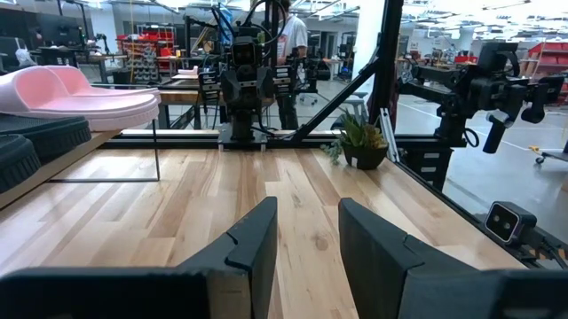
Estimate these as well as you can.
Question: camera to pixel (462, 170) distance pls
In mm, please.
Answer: I'd say 3162 millimetres.

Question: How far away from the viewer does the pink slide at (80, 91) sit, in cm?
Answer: Close to 41.9 centimetres.

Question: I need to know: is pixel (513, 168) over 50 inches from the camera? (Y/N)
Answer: Y.

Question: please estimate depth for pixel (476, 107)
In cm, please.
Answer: That's 77.5 centimetres.

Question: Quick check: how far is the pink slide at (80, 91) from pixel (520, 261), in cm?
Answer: I'd say 65.3 centimetres.

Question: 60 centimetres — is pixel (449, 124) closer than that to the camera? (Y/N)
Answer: N.

